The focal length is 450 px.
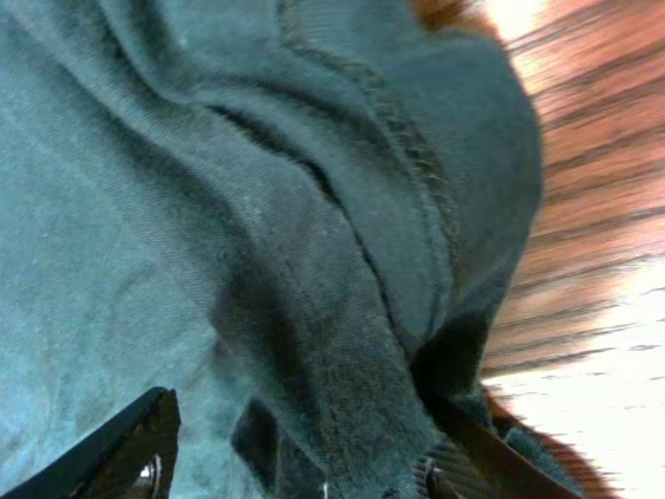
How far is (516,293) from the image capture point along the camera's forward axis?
85mm

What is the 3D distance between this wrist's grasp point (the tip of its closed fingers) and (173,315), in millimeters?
40

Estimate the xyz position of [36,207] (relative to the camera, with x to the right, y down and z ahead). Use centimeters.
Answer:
(-7.9, -1.1, 11.3)

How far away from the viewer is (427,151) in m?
0.077

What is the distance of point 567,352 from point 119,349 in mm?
110

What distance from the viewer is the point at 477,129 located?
0.074 metres

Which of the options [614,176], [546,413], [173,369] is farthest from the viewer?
[173,369]

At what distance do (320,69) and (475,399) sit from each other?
7.2cm

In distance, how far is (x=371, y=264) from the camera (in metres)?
0.083

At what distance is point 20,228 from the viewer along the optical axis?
118 mm

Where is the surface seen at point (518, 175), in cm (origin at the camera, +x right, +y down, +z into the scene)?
(3.0, -1.2, 7.5)

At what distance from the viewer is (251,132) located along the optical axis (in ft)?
0.267

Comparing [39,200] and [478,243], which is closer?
[478,243]

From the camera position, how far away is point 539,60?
6.6cm

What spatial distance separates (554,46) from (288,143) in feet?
0.140

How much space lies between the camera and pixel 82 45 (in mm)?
82

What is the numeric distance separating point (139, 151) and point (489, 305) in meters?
0.075

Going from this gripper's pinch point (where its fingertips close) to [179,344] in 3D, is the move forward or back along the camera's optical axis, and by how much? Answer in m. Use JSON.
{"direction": "forward", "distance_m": 0.021}

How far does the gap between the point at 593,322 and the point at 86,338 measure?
126 mm

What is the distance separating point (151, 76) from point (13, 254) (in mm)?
81

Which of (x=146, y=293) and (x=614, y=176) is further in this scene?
(x=146, y=293)

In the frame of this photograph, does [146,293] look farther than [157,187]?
Yes

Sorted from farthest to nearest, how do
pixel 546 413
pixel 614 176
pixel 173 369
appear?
pixel 173 369 → pixel 546 413 → pixel 614 176

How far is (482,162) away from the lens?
0.076 meters

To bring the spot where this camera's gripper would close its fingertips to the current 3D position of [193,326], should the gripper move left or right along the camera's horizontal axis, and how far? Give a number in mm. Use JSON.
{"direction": "left", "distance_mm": 26}

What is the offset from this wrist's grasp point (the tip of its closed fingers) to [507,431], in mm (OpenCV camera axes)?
(47, 5, 7)

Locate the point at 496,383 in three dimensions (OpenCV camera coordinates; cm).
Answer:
(3.4, 2.8, 9.7)
